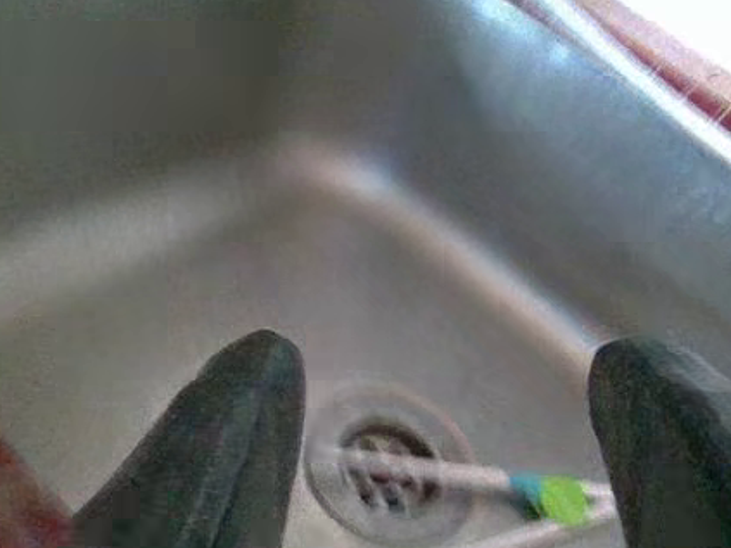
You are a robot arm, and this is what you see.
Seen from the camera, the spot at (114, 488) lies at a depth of 7cm.
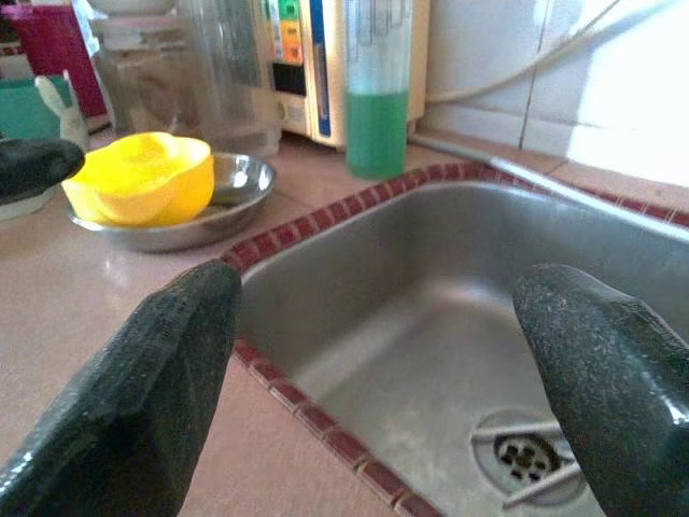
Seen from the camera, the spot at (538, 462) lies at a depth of 34cm.
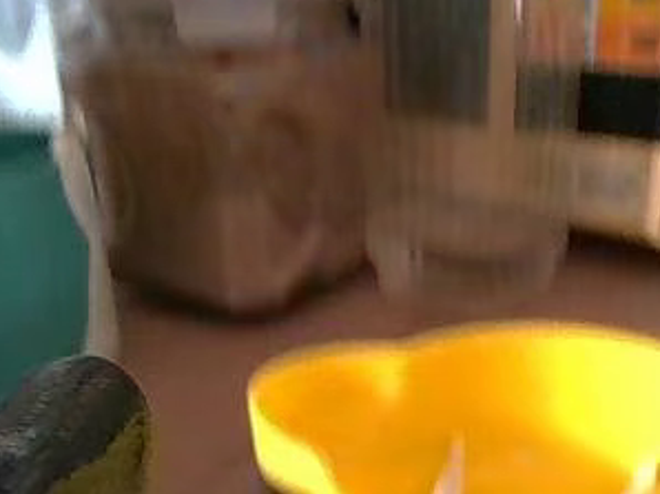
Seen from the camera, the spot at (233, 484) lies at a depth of 28cm.
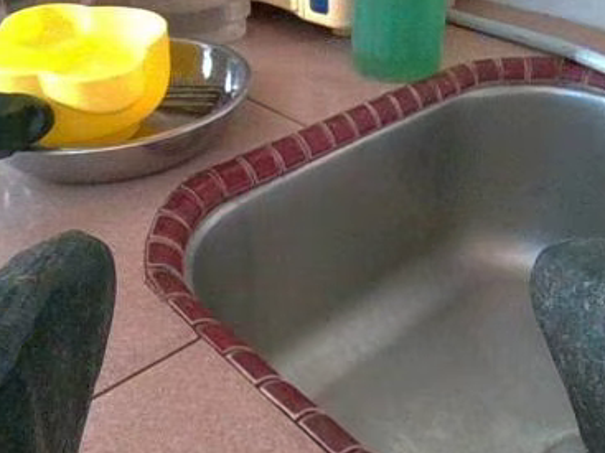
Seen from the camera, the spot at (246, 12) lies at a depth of 49cm.
